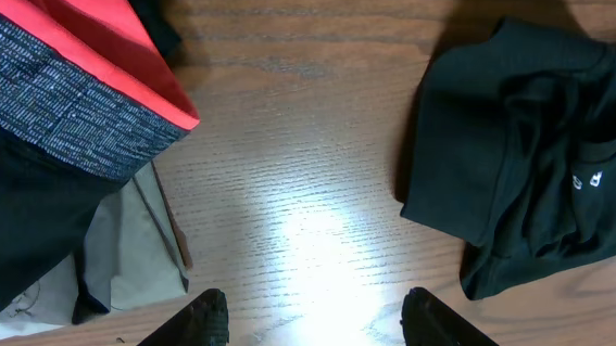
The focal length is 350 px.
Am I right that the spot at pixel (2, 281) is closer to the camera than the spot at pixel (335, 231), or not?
Yes
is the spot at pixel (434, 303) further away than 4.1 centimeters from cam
Yes
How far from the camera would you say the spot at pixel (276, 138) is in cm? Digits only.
23.7
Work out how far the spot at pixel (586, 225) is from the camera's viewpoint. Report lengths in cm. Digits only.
23.2
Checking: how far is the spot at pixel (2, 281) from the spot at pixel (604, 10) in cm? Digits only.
38.2
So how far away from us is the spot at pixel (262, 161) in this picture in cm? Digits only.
24.1
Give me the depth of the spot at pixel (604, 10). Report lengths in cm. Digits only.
23.7
